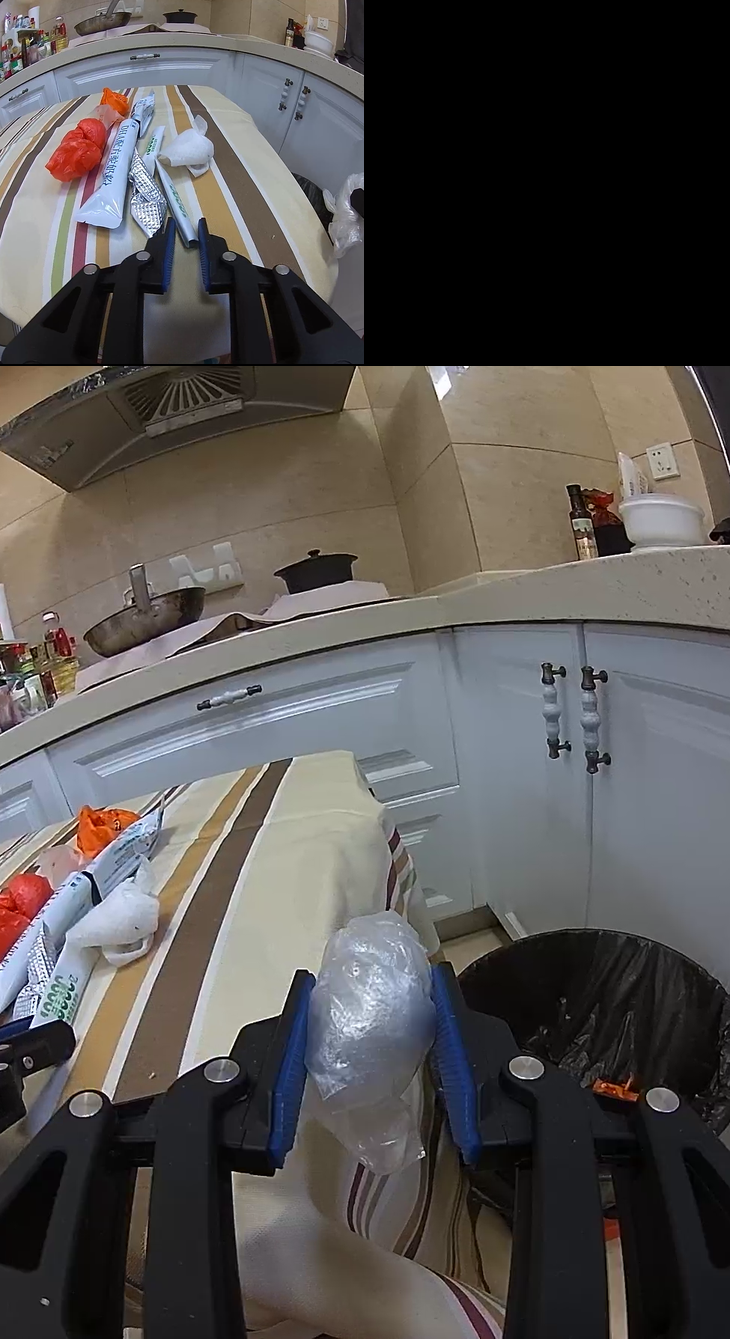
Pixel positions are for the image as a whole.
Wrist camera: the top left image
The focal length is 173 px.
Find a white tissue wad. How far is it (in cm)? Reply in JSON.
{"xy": [189, 151], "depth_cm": 15.5}
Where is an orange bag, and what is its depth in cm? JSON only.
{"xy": [114, 101], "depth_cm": 24.2}
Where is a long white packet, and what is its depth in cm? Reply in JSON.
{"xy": [115, 174], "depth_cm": 13.3}
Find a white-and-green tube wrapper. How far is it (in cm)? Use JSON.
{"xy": [176, 201], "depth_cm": 13.3}
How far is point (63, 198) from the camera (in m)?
0.141
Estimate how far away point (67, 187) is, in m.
0.152
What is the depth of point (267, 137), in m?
0.629
